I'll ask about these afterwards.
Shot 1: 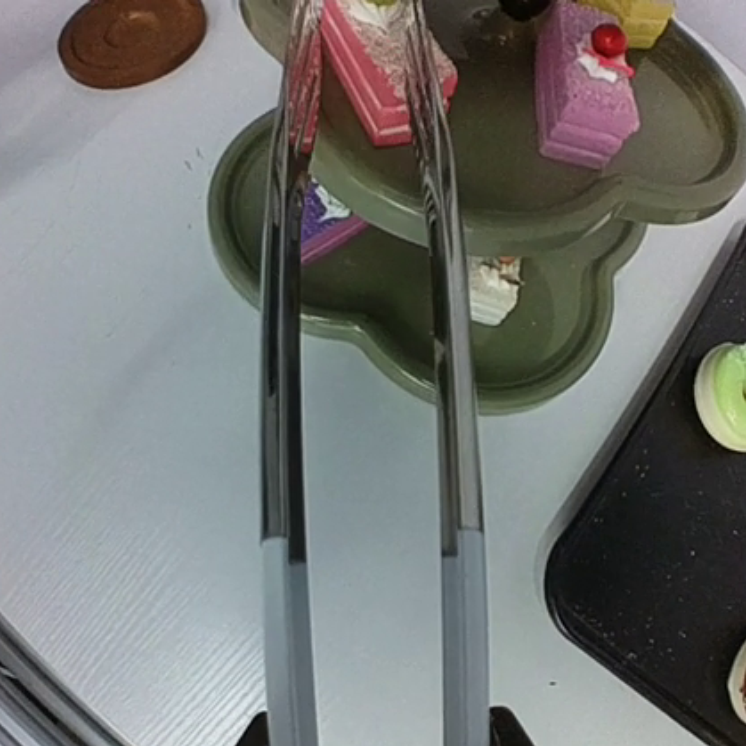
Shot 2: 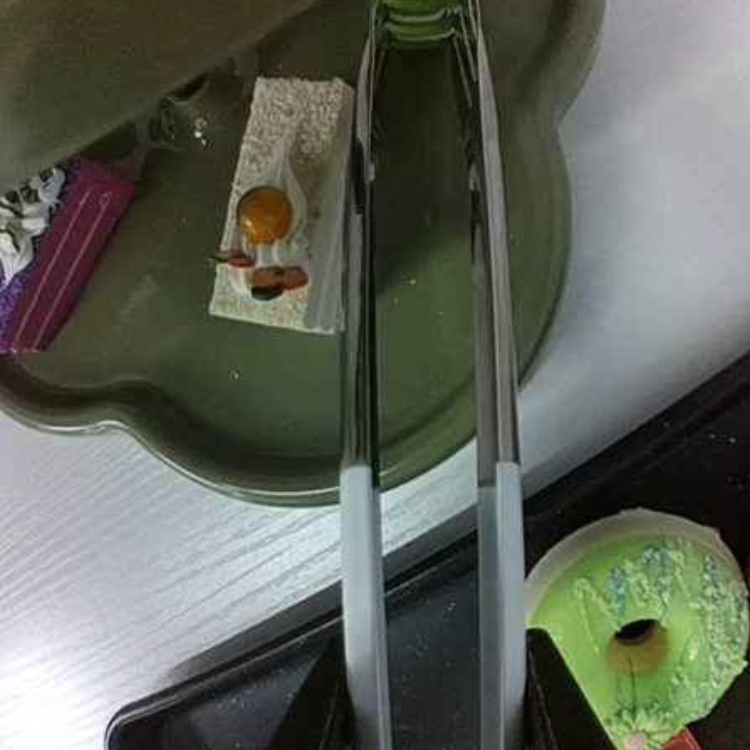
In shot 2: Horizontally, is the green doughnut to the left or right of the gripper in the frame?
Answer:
right
